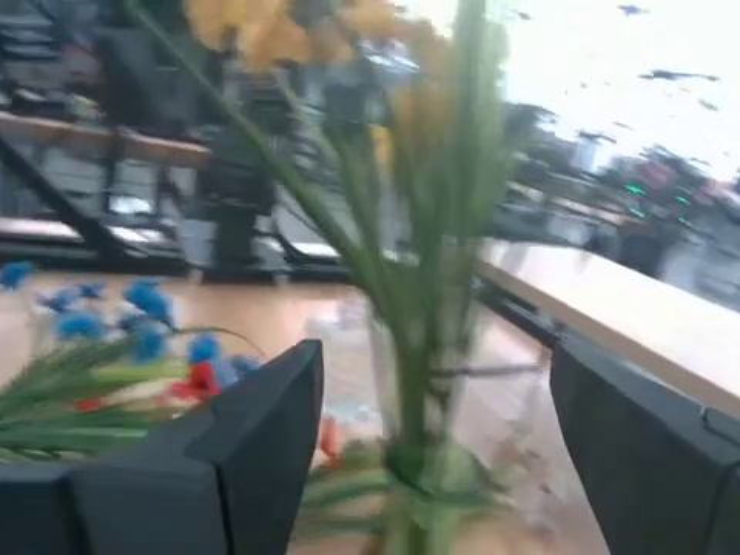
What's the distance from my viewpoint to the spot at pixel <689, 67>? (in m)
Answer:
I'd estimate 3.01 m.
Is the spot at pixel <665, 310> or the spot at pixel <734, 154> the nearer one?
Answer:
The spot at pixel <665, 310> is closer.
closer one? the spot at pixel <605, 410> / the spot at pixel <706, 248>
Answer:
That would be the spot at pixel <605, 410>.
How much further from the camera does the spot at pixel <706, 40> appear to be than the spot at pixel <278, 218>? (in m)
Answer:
2.28 m farther.
